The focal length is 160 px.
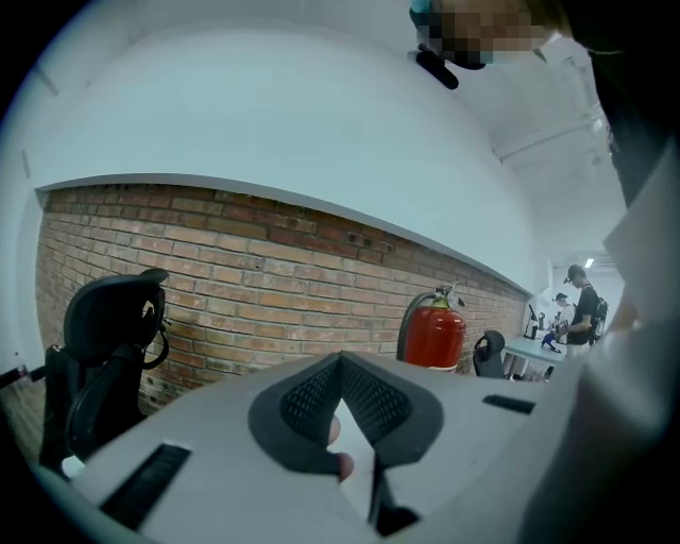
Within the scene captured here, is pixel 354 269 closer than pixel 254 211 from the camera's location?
No

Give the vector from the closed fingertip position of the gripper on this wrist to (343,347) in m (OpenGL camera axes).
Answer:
(0.009, -0.263, -0.533)

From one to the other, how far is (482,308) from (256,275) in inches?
62.26

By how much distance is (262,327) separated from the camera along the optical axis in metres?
0.54

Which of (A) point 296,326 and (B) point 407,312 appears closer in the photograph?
(B) point 407,312

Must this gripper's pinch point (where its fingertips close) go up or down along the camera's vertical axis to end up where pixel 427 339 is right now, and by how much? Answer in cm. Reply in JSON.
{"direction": "down", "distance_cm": 8.1}

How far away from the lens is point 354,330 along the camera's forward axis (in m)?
0.66

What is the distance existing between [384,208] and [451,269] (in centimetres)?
66.3

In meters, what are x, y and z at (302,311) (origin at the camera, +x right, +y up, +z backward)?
(-0.141, -0.146, -0.591)

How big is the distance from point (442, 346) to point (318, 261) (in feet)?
1.59

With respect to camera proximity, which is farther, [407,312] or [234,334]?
[234,334]

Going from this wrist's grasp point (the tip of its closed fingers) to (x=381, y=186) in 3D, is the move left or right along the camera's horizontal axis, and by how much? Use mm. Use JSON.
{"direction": "right", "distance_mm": 145}

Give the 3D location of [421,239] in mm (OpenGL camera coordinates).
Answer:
(359, 148, -656)

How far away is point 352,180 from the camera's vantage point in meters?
0.50

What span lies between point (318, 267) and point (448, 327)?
471mm

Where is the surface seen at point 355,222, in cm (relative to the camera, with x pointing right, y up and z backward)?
(6.7, 21.6, -66.5)

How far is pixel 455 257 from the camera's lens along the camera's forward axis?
797mm

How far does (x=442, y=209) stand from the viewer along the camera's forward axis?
2.099 feet

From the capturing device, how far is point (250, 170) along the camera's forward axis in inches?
15.51

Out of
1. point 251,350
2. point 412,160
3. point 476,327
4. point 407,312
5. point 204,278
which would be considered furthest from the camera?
point 476,327

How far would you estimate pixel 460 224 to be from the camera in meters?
0.69

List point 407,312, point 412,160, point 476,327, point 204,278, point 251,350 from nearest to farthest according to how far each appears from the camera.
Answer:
point 407,312, point 204,278, point 251,350, point 412,160, point 476,327

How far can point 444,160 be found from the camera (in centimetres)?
65.5

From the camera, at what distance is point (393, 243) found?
730mm

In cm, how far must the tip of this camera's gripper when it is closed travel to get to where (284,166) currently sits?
52.5

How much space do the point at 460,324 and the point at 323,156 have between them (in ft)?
1.98

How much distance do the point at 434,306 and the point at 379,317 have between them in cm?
40.7
